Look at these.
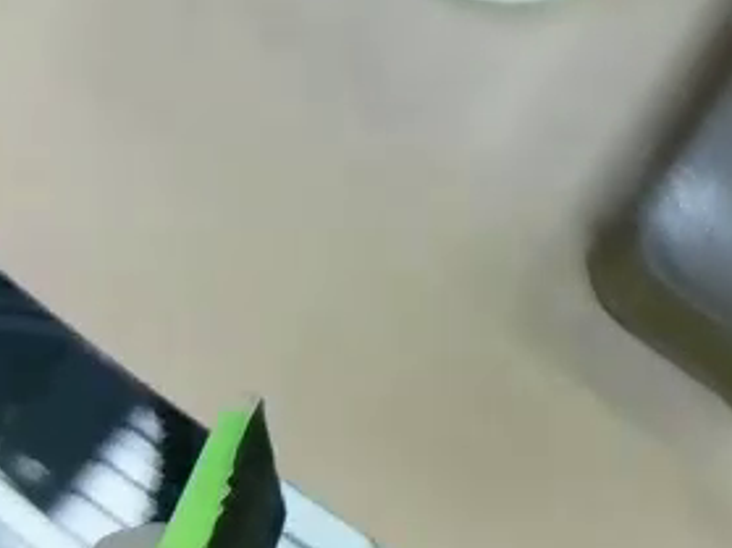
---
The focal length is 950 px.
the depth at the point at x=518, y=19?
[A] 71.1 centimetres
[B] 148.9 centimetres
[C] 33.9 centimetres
C

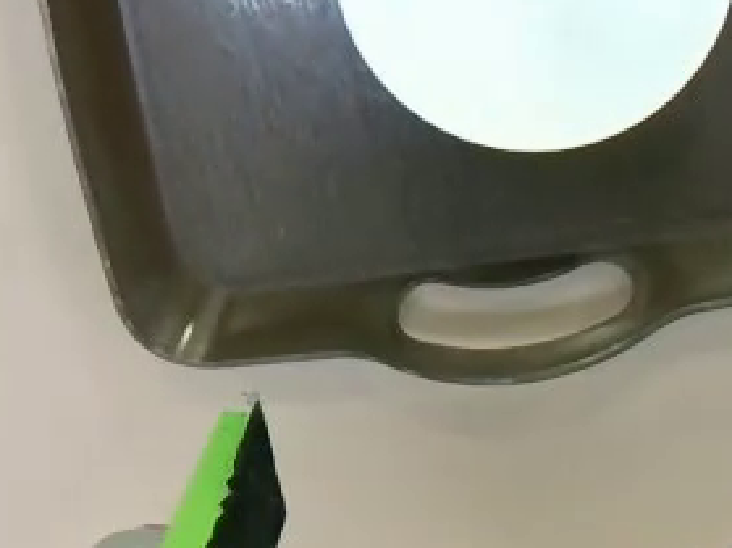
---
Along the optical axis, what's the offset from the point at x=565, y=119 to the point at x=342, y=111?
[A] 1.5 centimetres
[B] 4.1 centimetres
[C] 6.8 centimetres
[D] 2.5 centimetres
C

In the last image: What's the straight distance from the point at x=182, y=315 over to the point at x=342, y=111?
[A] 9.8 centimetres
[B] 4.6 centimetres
A

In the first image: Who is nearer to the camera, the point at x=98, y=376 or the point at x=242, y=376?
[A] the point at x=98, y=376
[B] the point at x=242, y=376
B

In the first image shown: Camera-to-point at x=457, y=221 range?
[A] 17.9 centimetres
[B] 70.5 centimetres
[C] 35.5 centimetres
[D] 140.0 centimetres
C

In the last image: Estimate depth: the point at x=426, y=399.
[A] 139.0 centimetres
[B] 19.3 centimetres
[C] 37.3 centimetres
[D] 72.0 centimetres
C

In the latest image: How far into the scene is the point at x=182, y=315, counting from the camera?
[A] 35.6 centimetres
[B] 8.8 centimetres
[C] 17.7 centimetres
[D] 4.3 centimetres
A

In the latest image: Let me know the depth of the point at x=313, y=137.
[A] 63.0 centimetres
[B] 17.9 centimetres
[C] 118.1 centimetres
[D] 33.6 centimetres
D

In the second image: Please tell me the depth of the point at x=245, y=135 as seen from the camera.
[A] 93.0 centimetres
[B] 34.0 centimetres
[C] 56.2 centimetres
B

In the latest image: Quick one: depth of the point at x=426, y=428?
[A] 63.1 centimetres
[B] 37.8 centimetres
B

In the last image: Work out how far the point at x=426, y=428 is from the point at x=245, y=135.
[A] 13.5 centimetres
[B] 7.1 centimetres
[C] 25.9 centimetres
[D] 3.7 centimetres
A

